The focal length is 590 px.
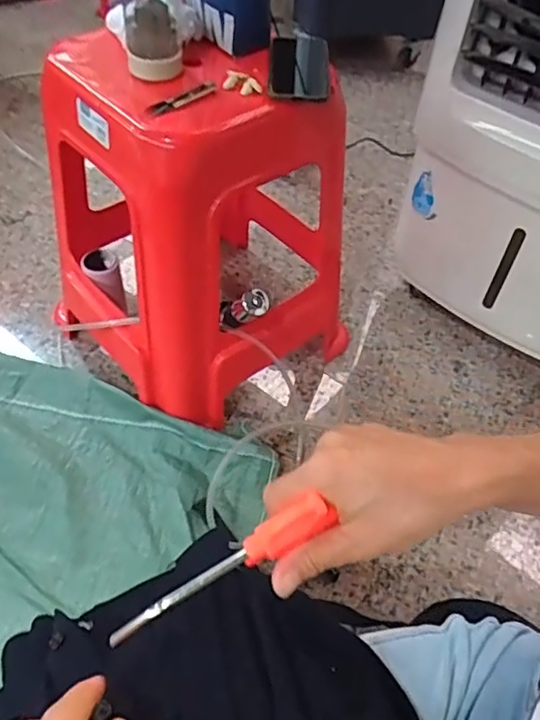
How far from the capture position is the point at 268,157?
78.7cm

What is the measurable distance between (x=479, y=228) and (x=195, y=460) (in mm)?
578

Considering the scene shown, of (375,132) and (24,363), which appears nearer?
(24,363)

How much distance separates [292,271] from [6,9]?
1496 mm

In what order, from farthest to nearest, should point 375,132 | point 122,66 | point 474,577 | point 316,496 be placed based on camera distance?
point 375,132 → point 474,577 → point 122,66 → point 316,496

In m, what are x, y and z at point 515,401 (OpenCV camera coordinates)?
(0.436, 0.074, 1.048)

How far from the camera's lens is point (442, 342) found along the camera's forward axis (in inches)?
44.55

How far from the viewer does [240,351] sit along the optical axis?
33.97 inches

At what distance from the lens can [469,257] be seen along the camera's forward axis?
3.228 ft

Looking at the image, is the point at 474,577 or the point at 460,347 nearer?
the point at 474,577

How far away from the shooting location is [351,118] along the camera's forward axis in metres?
1.621

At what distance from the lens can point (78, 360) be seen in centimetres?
106.5

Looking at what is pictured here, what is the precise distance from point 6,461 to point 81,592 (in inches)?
9.50

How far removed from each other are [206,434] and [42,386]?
0.313m

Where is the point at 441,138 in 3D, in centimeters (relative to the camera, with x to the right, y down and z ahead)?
(26.3, -33.9, 89.9)

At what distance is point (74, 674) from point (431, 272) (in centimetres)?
88.2

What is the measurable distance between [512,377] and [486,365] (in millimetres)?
49

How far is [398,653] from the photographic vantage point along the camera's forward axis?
1.442ft

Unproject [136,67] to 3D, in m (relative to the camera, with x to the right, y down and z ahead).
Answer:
(-0.159, -0.348, 0.696)

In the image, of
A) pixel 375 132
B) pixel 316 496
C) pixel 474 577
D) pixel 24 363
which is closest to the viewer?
pixel 316 496

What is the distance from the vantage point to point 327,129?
0.735 m

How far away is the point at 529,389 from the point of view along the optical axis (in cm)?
106.6

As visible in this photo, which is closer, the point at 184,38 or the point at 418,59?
the point at 184,38
